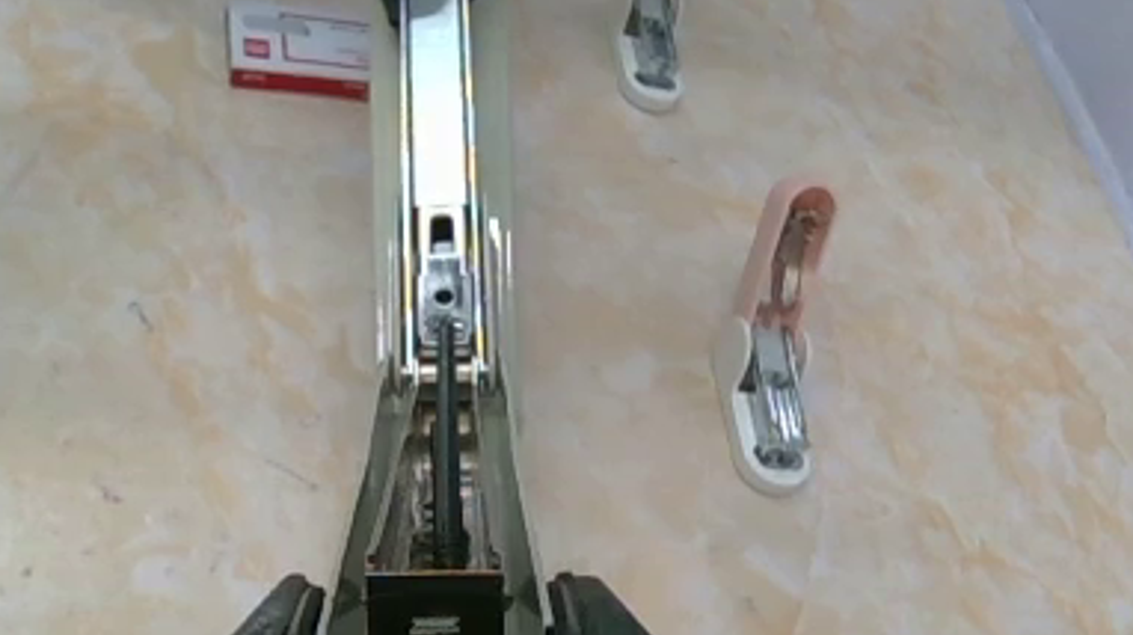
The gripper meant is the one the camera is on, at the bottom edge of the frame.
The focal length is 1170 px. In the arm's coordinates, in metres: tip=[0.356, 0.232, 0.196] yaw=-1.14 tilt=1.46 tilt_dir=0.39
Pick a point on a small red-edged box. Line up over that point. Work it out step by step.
Small red-edged box: pixel (295, 51)
Going straight down, the gripper lands at: (454, 612)
Error right in the image ≈ -0.016 m
Error up in the image ≈ 0.314 m
Image right, in the arm's axes = (cos(yaw), sin(yaw)) = (cos(-1.14), sin(-1.14)) = (0.418, -0.909)
Image up, in the arm's axes = (-sin(yaw), cos(yaw)) = (0.909, 0.418)
Move = error right × image right + error up × image up = -0.016 × (0.418, -0.909) + 0.314 × (0.909, 0.418) = (0.279, 0.146) m
Target = tip + move = (0.356, 0.232) + (0.279, 0.146) = (0.635, 0.378) m
Length of the move = √(0.279² + 0.146²) = 0.315 m
Already lined up (within 0.02 m)? 0.315 ≥ 0.02, so no
